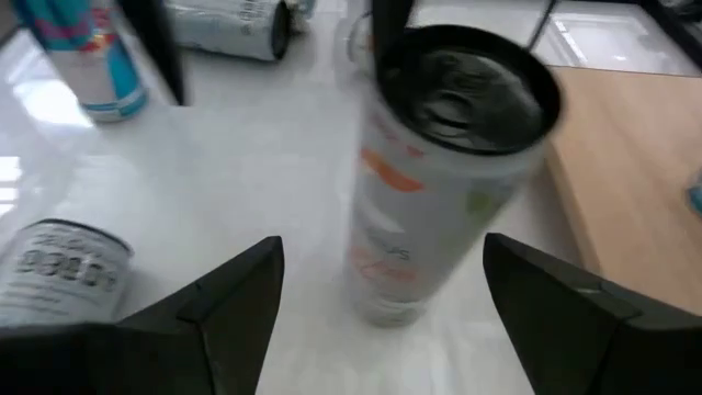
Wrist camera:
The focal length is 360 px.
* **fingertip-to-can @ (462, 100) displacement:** right by 2.1 cm, up by 4.6 cm, forward by 0.6 cm
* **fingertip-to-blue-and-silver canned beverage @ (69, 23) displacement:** left by 19.3 cm, up by 7.9 cm, forward by 15.7 cm
